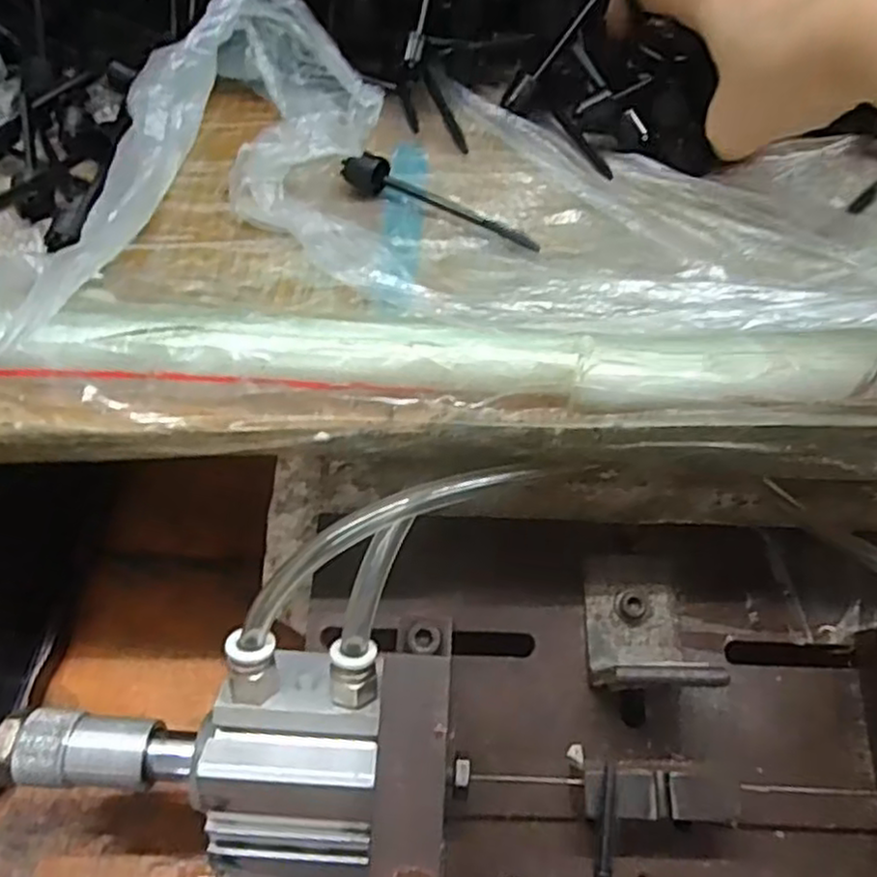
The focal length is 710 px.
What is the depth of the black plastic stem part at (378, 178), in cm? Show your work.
Opposite edges: (340, 172), (537, 244)
Physical span ≈ 8.3 cm
Apparent span = √((537 − 340)² + (244 − 172)²) = 210 px
Depth = focal length × physical span ÷ apparent span = 710 × 8.3 ÷ 210 = 28.1 cm
